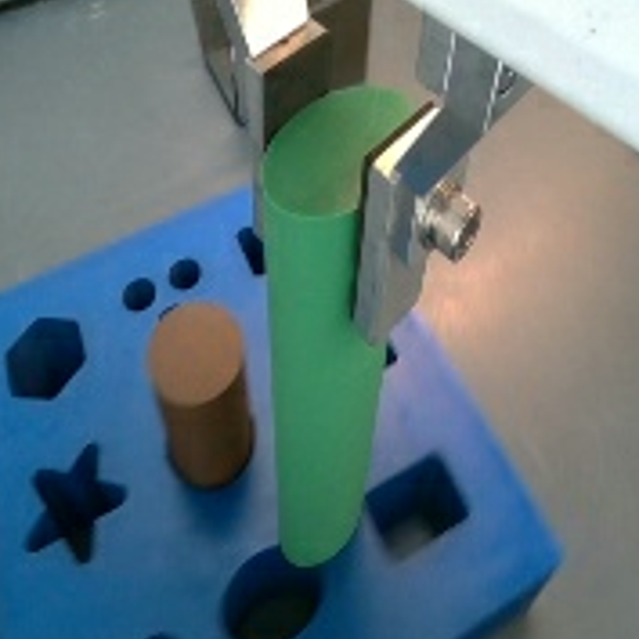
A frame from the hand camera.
depth of the spot at pixel (561, 579)
Answer:
28.8 cm.
Estimate the camera's range to the spot at pixel (510, 557).
Answer:
24.3 cm.
Measure the blue board located at (478, 568) to the spot at pixel (637, 402), straight line.
Answer:
16.6 cm.
Compute the norm of the vector from the short brown cylinder located at (200, 395) to the spot at pixel (579, 568).
Answer:
21.0 cm.
Does the blue board located at (478, 568) lie beyond 40 cm of the camera?
Answer:
No.
Of the spot at pixel (637, 402) and the short brown cylinder located at (200, 395), which is a longer way from the camera?
Answer:
The spot at pixel (637, 402).
Measure the straight-line distance from the spot at pixel (106, 19) to the spot at pixel (561, 579).
Answer:
51.9 cm.
